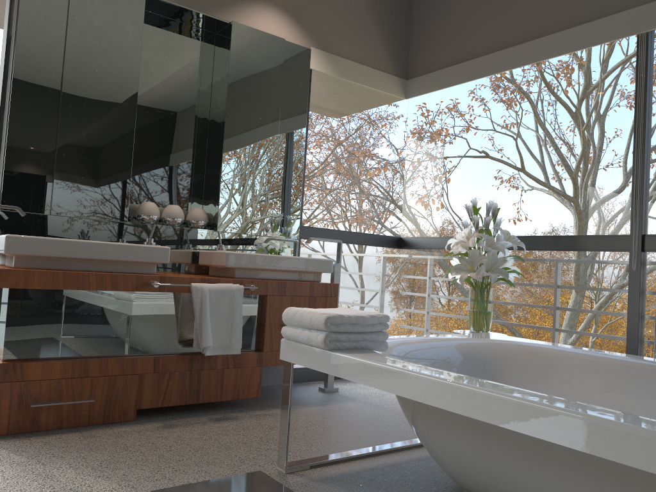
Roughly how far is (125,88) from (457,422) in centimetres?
249

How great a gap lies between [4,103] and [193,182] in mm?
1144

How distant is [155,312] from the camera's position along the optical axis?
9.38ft

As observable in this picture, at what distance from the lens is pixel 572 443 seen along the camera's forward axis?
1.28m

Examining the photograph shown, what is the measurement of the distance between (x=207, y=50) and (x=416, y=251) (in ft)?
45.2

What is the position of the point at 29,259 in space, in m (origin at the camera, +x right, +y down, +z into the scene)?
(-1.35, 0.09, 2.57)

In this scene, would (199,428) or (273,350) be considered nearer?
(199,428)

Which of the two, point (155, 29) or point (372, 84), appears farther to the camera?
point (372, 84)

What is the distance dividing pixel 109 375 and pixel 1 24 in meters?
7.19

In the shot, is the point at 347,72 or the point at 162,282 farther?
the point at 347,72

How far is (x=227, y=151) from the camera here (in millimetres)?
3543

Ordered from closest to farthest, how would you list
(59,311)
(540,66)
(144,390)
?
(59,311), (144,390), (540,66)

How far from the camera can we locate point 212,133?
12.0 ft

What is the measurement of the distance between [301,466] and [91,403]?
3.53ft

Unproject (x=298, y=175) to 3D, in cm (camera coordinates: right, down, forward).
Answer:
(-20, -44, 389)

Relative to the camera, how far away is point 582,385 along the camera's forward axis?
2.40 meters

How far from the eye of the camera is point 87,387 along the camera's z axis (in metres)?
2.62

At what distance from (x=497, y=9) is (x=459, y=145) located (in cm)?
273

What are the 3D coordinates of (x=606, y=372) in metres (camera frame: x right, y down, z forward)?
(1.15, 0.55, 2.35)

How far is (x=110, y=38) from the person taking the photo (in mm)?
3118

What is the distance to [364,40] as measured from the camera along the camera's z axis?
4.27 m

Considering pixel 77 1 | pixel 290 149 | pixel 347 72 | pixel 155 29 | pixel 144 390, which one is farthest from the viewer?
pixel 347 72

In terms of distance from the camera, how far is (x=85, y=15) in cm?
304
